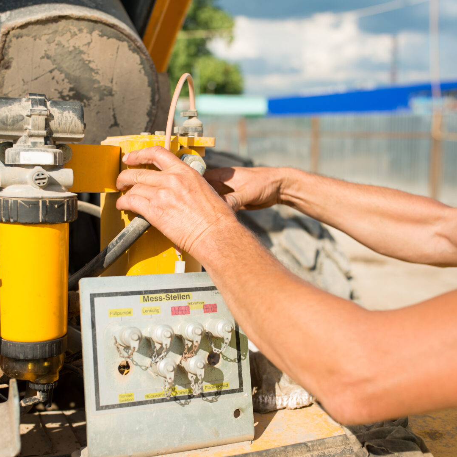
What's the z-distance of the yellow fuel filter from the camera? A rough figure will do. -> Depth: 100 cm.
